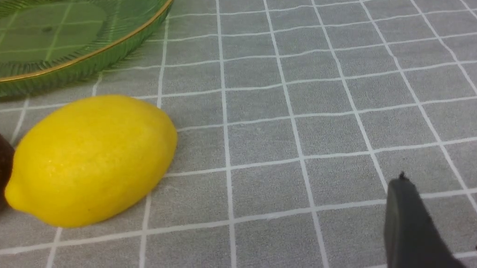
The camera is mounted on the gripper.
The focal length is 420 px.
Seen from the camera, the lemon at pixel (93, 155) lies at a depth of 212 millimeters.
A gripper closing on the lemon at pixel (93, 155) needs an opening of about 66 millimeters.
